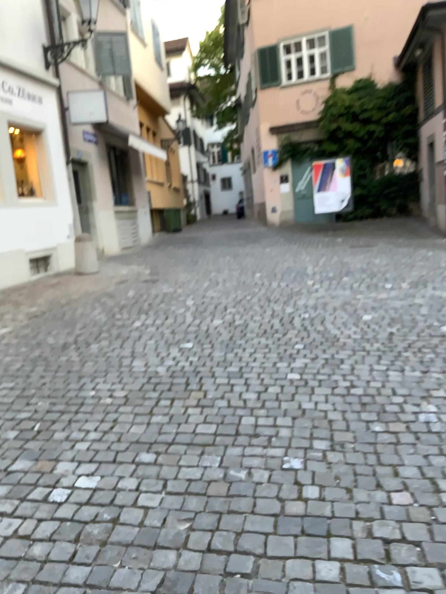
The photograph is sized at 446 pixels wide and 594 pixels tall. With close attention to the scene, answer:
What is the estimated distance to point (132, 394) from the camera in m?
3.19

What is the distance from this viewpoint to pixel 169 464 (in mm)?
2383

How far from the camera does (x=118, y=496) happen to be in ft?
7.06

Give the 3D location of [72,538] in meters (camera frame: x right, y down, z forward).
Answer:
(-0.57, 0.95, 1.91)

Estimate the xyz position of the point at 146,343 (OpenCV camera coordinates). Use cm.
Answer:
(-63, 44, 420)

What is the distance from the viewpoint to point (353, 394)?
3.06 metres

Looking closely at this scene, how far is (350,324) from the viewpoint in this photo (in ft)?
14.6

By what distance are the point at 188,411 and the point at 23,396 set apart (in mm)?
1134

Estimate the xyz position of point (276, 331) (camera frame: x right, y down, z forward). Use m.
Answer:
(0.47, 0.36, 4.36)

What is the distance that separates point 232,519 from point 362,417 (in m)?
1.10

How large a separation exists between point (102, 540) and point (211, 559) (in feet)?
1.43

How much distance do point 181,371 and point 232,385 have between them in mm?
452

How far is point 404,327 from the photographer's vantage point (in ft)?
14.1

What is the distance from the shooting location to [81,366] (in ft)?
12.2

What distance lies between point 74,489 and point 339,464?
1205 mm

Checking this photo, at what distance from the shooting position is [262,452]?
8.02 ft

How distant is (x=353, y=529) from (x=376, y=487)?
0.31 metres

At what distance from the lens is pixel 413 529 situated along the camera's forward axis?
1.88 metres
